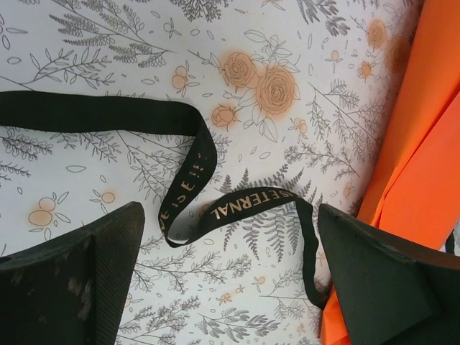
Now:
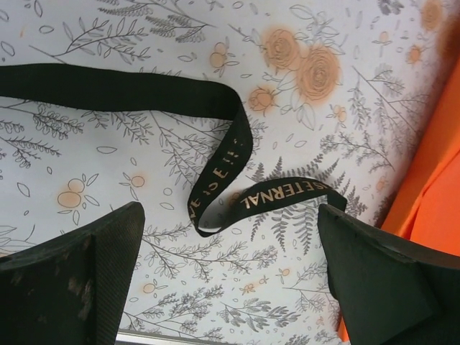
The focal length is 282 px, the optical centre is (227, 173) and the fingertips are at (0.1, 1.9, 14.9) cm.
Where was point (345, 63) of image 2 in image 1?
[301, 80]
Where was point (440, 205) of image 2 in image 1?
[402, 207]
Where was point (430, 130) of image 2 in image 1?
[387, 137]
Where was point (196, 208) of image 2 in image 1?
[165, 220]
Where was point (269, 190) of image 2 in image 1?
[237, 200]
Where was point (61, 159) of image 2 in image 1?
[31, 179]
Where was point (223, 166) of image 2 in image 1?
[190, 179]
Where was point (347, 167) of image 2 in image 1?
[313, 176]
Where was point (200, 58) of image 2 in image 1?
[163, 81]
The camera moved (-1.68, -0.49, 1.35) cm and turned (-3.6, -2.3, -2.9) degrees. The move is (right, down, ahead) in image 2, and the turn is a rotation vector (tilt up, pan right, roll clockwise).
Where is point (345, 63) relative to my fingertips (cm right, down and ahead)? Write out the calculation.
Same point in image 1: (301, 80)
Lens distortion: small
With the camera's turn undone = (301, 80) rotated by (3.6, 2.3, 2.9) degrees = (320, 63)
Disparity in x = 320 − 345 = -25 px
Pixels from centre = 320 − 227 = 93 px
Depth = (focal length × move right − pixels from centre × move ahead) ÷ disparity = (282 × (-1.68) − 93 × 1.35) ÷ (-25) = (-473.76 − 125.55) ÷ (-25) = -599.31 ÷ (-25) = 24.0 cm
Right of the camera = (x − centre x) × depth ÷ focal length = (345 − 227) × 24.0 ÷ 282 = 10.0 cm
Down from the camera = (y − centre y) × depth ÷ focal length = (63 − 173) × 24.0 ÷ 282 = -9.4 cm
Offset = (right, down, depth) − fingertips = (10.0, -9.4, 24.0) − (0.1, 1.9, 14.9) = (9.9, -11.3, 9.1) cm
If I closed now, would that point be between the fingertips? no
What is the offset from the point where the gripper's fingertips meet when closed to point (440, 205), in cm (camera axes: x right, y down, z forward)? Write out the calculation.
Same point in image 1: (402, 207)
Lens distortion: small
With the camera's turn undone = (402, 207) rotated by (3.6, 2.3, 2.9) degrees = (415, 199)
Disparity in x = 415 − 440 = -25 px
Pixels from centre = 415 − 227 = 188 px
Depth = (focal length × move right − pixels from centre × move ahead) ÷ disparity = (282 × (-1.68) − 188 × 1.35) ÷ (-25) = (-473.76 − 253.8) ÷ (-25) = -727.56 ÷ (-25) = 29.1 cm
Right of the camera ≈ 22.2 cm
Down from the camera ≈ 3.4 cm
Offset = (right, down, depth) − fingertips = (22.2, 3.4, 29.1) − (0.1, 1.9, 14.9) = (22.1, 1.5, 14.2) cm
If I closed now, would that point be between the fingertips? no
